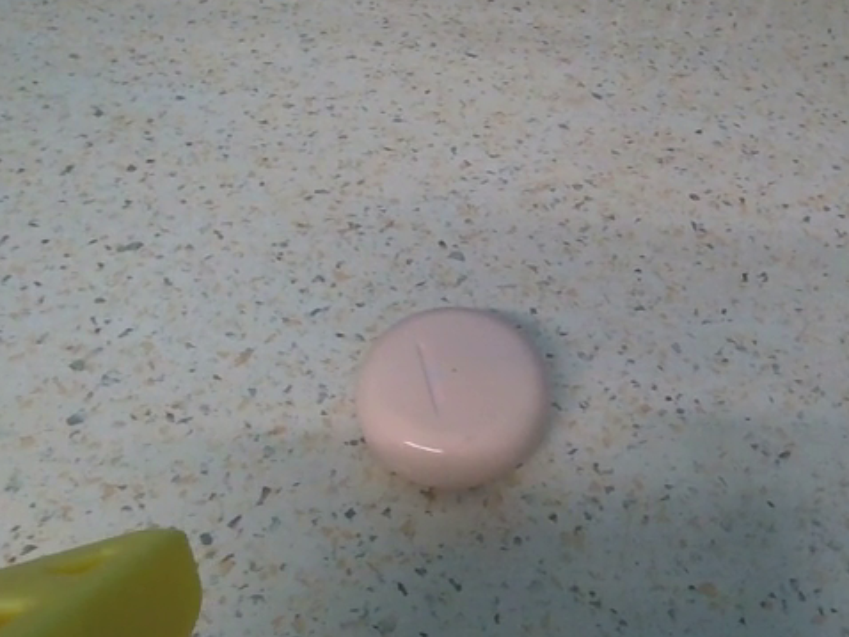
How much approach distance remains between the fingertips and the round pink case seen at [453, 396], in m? 0.073 m
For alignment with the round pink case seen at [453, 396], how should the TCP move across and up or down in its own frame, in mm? 20 mm left, 21 mm down
